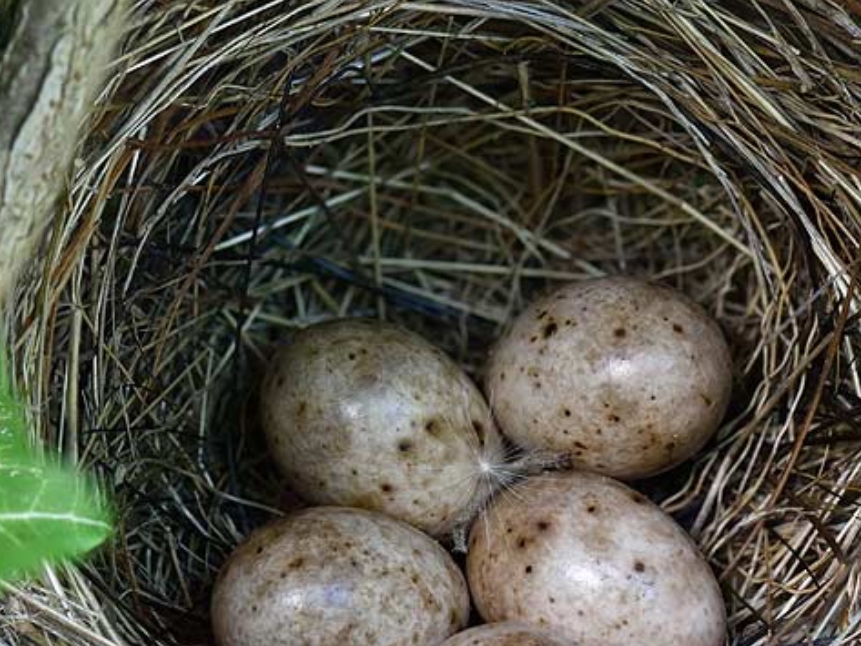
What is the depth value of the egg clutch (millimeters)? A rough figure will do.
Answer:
It's roughly 155 mm from the lens.
